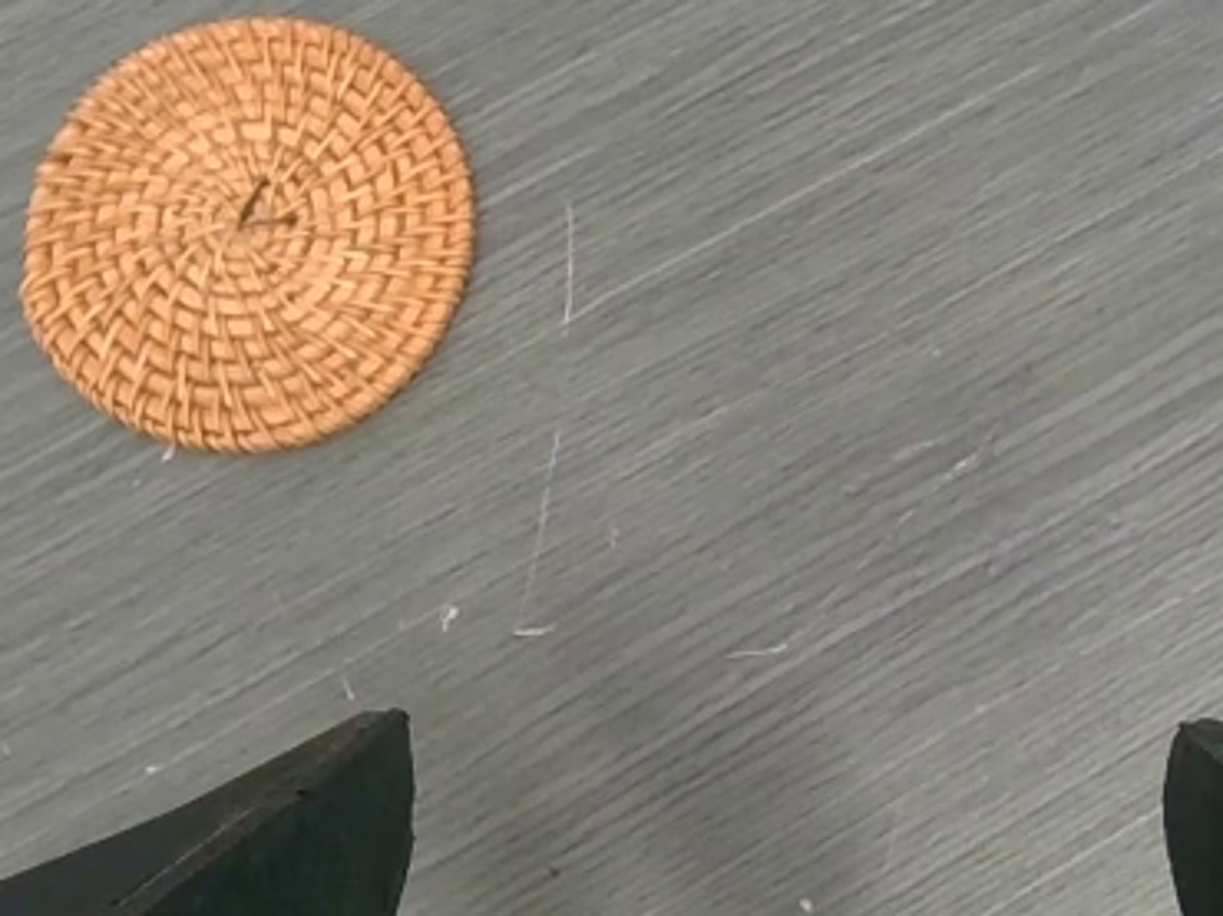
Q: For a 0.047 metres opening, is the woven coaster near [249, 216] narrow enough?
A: no
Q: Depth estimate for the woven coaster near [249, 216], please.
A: It's about 278 millimetres away.
